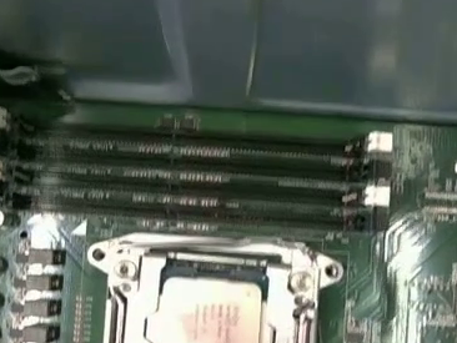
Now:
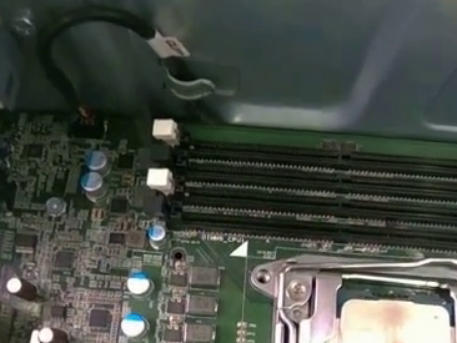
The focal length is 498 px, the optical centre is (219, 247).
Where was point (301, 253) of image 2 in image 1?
[135, 232]
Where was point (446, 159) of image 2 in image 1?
[282, 134]
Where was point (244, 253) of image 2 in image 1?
[83, 232]
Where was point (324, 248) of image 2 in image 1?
[157, 227]
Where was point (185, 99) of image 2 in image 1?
[13, 83]
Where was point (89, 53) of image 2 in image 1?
out of view
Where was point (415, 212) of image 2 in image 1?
[245, 190]
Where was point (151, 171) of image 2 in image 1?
out of view
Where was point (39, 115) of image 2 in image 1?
out of view
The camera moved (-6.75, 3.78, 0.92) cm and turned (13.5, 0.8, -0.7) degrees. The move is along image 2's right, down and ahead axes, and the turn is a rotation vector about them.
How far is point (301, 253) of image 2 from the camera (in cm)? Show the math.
Match in image 1: (135, 232)
Lens distortion: small
Corrected for the turn = (135, 232) rotated by (-13.5, -0.8, 0.7) degrees = (125, 350)
Parallax in x = 125 - 301 = -176 px
Pixels from centre = 125 - 219 = -94 px
Depth = (focal length * move right - pixels from centre * move ahead) / parallax = (498 * (-6.75) - (-94) * 0.92) / (-176) = (-3361.5 - (-86.48)) / (-176) = -3275.02 / (-176) = 18.6 cm
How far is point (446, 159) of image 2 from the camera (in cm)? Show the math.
Match in image 1: (282, 134)
Lens distortion: small
Corrected for the turn = (282, 134) rotated by (-13.5, -0.8, 0.7) degrees = (274, 254)
Parallax in x = 274 - 446 = -172 px
Pixels from centre = 274 - 219 = 55 px
Depth = (focal length * move right - pixels from centre * move ahead) / parallax = (498 * (-6.75) - 55 * 0.92) / (-172) = (-3361.5 - 50.6) / (-172) = -3412.1 / (-172) = 19.8 cm
